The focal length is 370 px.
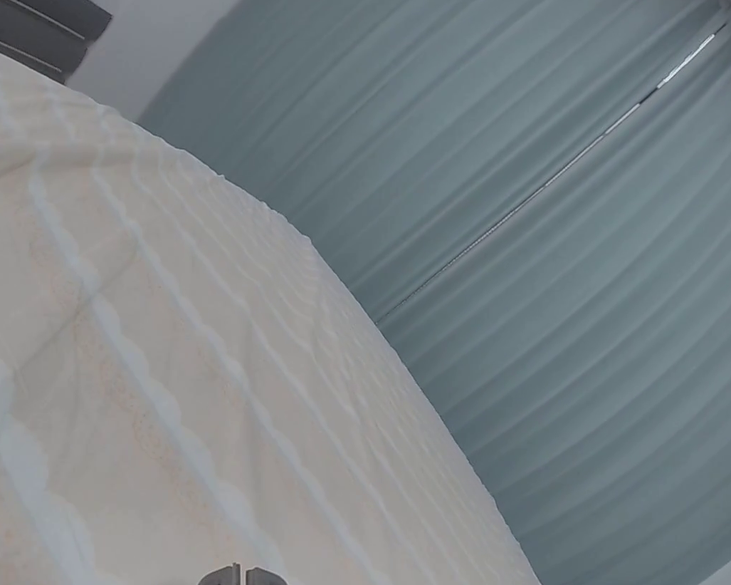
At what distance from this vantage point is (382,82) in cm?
150.7

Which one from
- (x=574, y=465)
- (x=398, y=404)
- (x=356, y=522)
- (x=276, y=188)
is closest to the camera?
(x=356, y=522)

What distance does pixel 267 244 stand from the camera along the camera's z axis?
59.3 cm

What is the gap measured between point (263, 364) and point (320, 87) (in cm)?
159.4

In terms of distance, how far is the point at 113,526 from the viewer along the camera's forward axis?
0.081 meters

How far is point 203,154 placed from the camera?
5.351 feet

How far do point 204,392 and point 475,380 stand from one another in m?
1.277

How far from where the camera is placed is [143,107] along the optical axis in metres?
1.732

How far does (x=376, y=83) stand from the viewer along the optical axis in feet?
4.956

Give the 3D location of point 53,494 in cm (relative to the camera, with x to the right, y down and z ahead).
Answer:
(-8.9, 5.7, 7.0)

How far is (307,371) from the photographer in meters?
0.333

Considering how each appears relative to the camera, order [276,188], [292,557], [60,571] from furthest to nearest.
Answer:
[276,188] → [292,557] → [60,571]

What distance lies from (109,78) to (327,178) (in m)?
1.213

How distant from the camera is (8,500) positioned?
57mm

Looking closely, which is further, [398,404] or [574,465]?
[574,465]

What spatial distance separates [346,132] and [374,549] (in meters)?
1.533

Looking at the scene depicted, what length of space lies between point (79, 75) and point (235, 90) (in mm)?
749

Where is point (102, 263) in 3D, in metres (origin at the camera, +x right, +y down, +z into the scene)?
(-0.142, -0.023, 0.173)

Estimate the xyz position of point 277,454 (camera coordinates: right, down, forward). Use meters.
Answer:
(-0.047, 0.092, 0.196)

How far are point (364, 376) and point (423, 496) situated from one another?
0.188 m

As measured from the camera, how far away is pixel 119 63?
1450mm

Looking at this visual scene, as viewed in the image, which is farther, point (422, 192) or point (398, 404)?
point (422, 192)

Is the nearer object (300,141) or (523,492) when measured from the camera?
(523,492)
